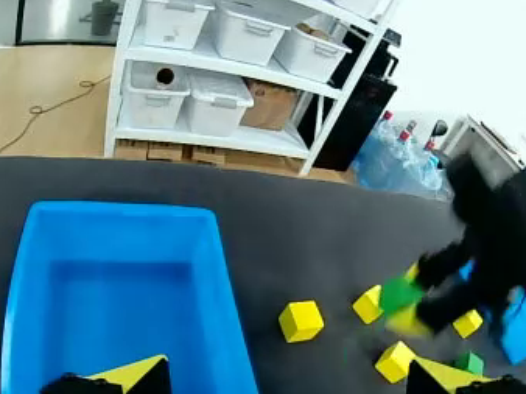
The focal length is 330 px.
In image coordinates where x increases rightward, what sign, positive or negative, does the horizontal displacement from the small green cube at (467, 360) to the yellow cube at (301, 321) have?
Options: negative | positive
negative
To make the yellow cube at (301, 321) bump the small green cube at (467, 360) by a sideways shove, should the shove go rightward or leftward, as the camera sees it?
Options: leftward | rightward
rightward
